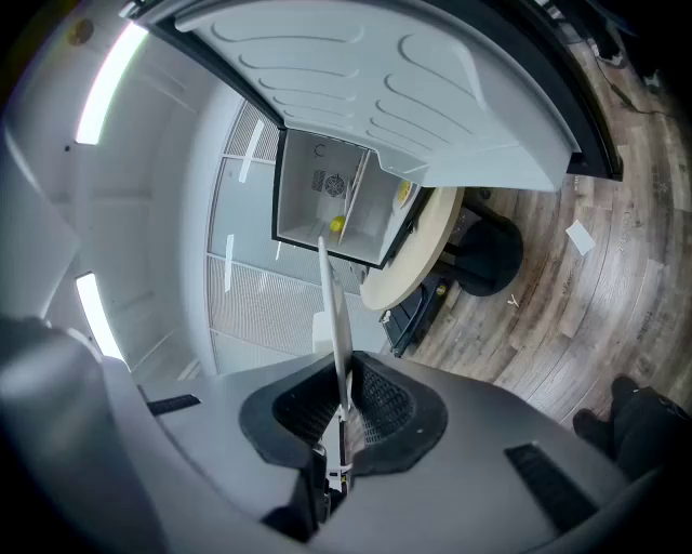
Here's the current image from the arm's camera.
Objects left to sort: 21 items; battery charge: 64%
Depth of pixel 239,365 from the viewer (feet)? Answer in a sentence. It's 6.8 feet away.
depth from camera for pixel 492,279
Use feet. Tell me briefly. Depth: 2.6 feet.
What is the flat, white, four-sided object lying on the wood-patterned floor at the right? It appears to be a piece of paper or card.
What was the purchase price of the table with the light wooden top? The photo does not show what the table cost, so its price cannot be determined.
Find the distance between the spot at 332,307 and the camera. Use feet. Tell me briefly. Approximately 0.3 feet.
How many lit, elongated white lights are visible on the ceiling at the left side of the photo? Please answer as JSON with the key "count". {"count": 2}
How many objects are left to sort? 21 items
